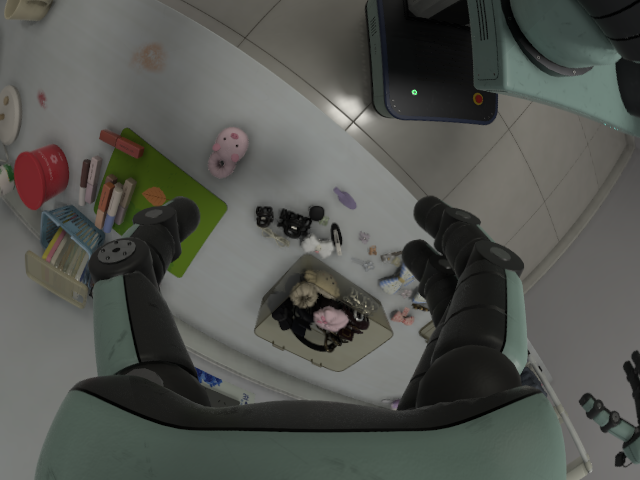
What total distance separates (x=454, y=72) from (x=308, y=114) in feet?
2.440

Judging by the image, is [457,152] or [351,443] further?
[457,152]

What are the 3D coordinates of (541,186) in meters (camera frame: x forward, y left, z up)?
(1.215, -1.373, 0.332)

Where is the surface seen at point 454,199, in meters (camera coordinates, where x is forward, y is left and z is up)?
(1.247, -0.700, 0.211)

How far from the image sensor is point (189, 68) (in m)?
0.309

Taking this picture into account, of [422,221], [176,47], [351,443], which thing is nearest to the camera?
[351,443]

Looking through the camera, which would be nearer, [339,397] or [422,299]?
[422,299]

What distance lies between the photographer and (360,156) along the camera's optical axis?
393 mm

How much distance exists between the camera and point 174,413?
3.1 centimetres

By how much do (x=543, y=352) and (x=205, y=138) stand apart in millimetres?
1988

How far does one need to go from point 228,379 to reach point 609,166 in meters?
2.733

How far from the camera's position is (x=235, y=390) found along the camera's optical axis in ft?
1.710

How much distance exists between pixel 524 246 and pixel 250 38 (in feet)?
6.480

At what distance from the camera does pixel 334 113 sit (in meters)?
1.037

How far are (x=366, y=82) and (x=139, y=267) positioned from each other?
45.35 inches

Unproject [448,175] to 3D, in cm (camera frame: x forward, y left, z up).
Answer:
(118.4, -63.9, 32.1)

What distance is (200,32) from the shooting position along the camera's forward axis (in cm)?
28.2

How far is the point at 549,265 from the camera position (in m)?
1.418

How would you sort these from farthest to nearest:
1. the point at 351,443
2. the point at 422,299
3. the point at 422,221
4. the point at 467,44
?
the point at 467,44, the point at 422,299, the point at 422,221, the point at 351,443

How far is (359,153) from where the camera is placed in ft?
1.283

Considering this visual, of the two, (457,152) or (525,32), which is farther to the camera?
(457,152)

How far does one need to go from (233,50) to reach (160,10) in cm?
16.1

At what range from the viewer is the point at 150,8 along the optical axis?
0.802ft
